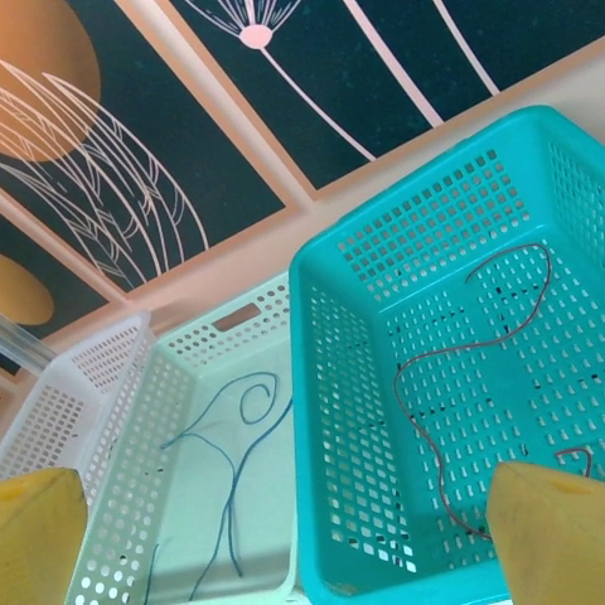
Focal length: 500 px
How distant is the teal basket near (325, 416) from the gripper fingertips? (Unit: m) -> 0.278 metres
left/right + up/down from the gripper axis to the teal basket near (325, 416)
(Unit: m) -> right by 0.035 metres / down by 0.162 metres
